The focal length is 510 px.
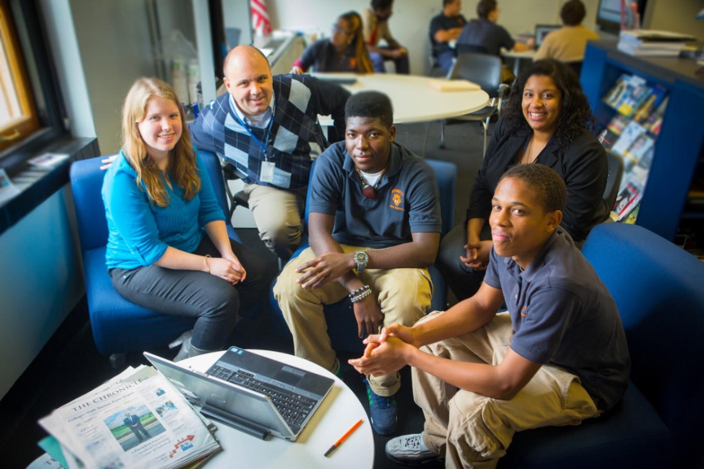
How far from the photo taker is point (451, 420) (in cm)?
120

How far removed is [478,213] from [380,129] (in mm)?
444

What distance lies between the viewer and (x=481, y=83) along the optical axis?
2.19 m

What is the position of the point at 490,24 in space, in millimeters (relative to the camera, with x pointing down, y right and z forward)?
(-1857, 1222, 4523)

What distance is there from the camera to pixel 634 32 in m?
3.19

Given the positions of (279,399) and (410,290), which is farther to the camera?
(410,290)

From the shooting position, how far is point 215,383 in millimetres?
1002

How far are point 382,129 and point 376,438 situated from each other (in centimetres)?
94

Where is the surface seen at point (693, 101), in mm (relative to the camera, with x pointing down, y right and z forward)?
(-630, 1615, 2422)

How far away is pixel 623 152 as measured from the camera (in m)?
3.11

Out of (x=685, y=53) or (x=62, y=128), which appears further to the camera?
(x=685, y=53)

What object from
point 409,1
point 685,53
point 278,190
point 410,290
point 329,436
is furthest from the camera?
point 409,1

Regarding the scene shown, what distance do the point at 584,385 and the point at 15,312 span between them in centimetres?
164

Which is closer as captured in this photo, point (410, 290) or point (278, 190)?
point (410, 290)

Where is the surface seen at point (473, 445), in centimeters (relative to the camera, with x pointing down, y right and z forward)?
(47, 27, 114)

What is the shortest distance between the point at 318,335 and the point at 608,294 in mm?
889

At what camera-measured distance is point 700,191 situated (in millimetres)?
2539

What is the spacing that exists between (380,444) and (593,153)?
3.48 feet

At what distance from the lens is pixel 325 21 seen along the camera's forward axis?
18.1ft

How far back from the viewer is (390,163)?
64.0 inches

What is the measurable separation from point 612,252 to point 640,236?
0.08 metres

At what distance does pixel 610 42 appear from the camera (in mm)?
3688

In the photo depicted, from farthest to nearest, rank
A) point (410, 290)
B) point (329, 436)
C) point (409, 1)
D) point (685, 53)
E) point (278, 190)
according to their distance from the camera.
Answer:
point (409, 1) > point (685, 53) > point (278, 190) > point (410, 290) > point (329, 436)
